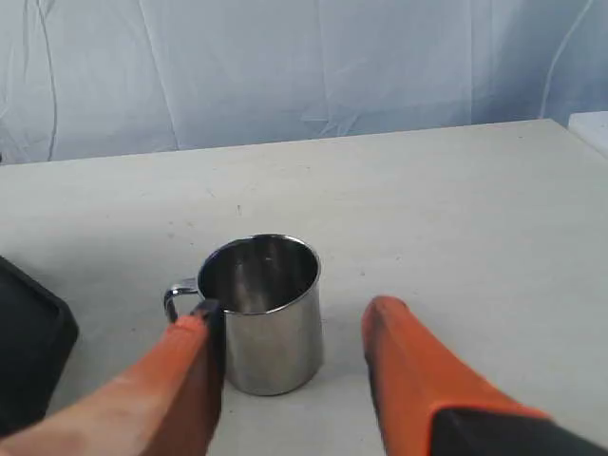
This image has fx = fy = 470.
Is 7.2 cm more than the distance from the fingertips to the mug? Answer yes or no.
no

